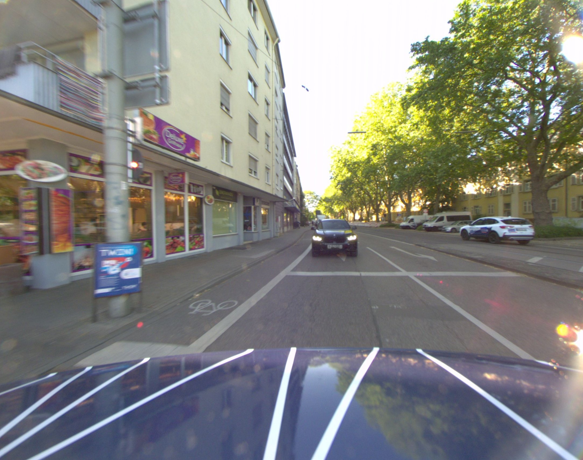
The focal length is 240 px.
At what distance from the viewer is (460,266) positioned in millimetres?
9083

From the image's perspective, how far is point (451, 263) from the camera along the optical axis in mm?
9675

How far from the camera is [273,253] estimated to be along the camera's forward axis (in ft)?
39.6

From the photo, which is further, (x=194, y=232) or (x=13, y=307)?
(x=194, y=232)

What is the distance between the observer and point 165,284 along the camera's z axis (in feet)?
20.8

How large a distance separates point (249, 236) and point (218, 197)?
5.25m

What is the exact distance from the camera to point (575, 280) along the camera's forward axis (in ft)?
22.2

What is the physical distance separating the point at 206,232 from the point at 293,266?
4481mm

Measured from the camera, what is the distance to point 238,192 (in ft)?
45.6

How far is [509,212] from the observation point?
36.6 m

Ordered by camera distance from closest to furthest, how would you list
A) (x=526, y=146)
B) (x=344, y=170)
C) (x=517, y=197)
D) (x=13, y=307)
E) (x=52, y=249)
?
(x=13, y=307) < (x=52, y=249) < (x=526, y=146) < (x=517, y=197) < (x=344, y=170)

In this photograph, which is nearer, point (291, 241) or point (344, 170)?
point (291, 241)

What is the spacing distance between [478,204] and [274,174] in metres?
41.1

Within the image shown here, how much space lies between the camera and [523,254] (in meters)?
11.7

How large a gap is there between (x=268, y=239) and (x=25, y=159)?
51.6 feet

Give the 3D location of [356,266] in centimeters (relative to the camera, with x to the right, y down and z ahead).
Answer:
(259, 144, 980)

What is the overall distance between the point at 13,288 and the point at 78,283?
1.20 metres

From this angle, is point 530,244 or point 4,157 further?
point 530,244

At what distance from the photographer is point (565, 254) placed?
1160 centimetres

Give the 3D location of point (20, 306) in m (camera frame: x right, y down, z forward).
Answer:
(-5.19, 1.45, 4.74)

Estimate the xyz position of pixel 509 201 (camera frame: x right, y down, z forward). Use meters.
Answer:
(32.55, -4.24, 36.24)

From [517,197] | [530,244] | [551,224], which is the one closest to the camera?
[530,244]

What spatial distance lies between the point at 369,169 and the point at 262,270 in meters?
43.1
